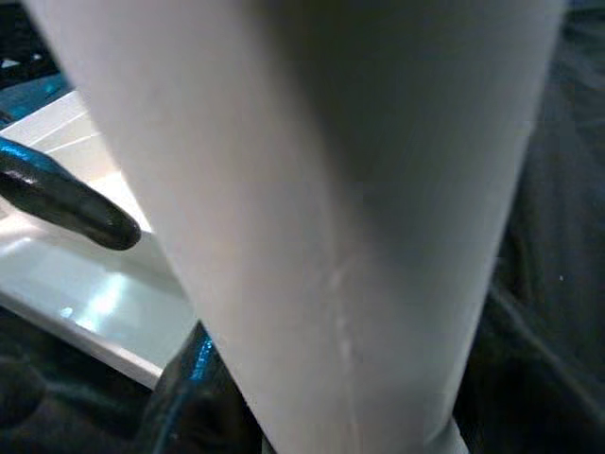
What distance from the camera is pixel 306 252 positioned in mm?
50

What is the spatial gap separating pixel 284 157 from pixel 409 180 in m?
0.015

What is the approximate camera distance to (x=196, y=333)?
6.9 centimetres

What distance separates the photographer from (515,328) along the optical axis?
0.061 metres

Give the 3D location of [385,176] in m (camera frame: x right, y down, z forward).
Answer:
(0.010, -0.006, 0.045)

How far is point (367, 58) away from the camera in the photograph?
1.50 inches

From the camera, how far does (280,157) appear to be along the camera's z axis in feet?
0.146

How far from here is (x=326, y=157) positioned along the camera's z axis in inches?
1.74

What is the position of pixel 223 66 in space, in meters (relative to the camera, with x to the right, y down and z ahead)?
(-0.008, -0.016, 0.040)

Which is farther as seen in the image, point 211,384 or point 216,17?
point 211,384

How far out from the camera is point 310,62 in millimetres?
38

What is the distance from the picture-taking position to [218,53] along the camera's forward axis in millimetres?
40

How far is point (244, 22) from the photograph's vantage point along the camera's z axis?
0.120 ft

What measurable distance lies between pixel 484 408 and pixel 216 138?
0.055 m

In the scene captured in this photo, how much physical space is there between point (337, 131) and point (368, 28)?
0.011m

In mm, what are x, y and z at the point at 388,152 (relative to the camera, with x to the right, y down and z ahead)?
(10, -8, 44)

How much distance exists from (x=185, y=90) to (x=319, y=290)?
1.18 inches
